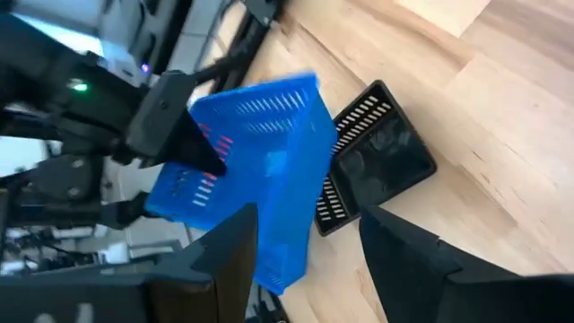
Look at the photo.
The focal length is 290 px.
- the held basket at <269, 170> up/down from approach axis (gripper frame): 5.8 cm down
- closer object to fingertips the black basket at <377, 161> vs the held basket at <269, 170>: the held basket
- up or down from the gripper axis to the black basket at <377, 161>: down
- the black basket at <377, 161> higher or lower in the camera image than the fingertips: higher
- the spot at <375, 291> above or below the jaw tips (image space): below
